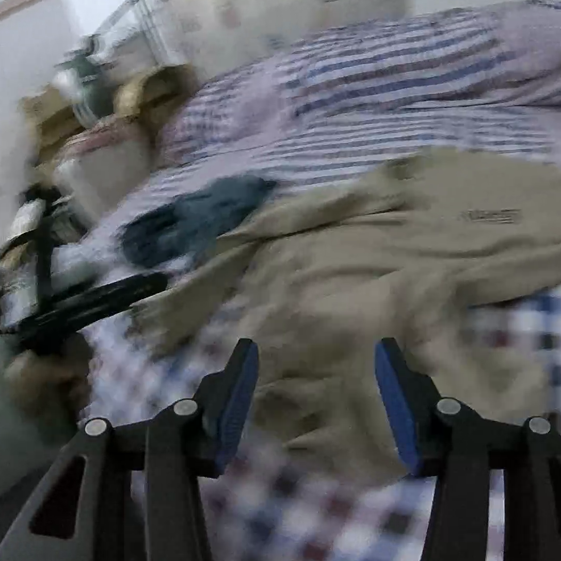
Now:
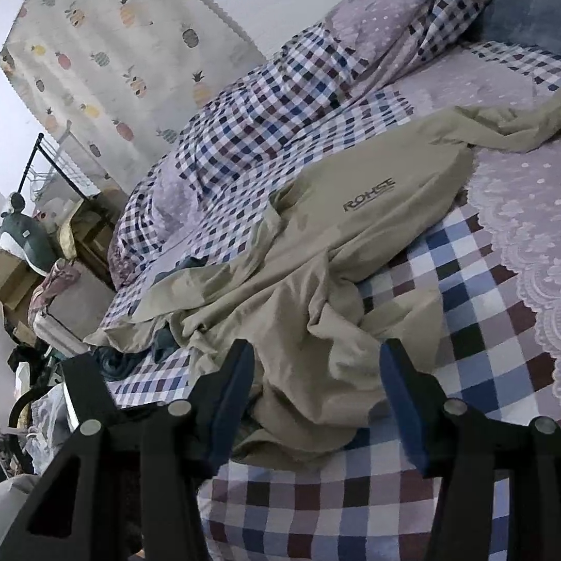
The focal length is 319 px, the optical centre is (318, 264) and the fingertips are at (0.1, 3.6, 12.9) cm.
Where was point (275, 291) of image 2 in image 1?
[376, 269]
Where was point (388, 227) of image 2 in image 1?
[514, 270]
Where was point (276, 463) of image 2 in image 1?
[318, 469]
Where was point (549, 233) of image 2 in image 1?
out of view
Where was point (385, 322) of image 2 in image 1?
[486, 369]
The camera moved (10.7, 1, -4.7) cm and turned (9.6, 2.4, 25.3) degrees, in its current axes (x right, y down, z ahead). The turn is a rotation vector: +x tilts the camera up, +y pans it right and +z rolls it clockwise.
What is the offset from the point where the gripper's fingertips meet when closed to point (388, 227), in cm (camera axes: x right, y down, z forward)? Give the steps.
Match in image 1: (514, 270)
Lens distortion: too large to triangulate
Depth by eye ≈ 35.0 cm
Right of the camera ≈ 7.9 cm
Down from the camera ≈ -4.1 cm
Offset = (right, down, depth) - fingertips = (7.9, -4.1, 35.0) - (0.1, 3.6, 12.9) = (7.8, -7.7, 22.1) cm
Between the fingers? no
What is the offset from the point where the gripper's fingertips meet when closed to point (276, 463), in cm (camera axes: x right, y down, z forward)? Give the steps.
Match in image 1: (318, 469)
Lens distortion: too large to triangulate
Depth by eye ≈ 23.1 cm
Right of the camera ≈ -3.5 cm
Down from the camera ≈ 16.9 cm
Offset = (right, down, depth) - fingertips = (-3.5, 16.9, 23.1) - (0.1, 3.6, 12.9) = (-3.6, 13.3, 10.2) cm
Between the fingers? no
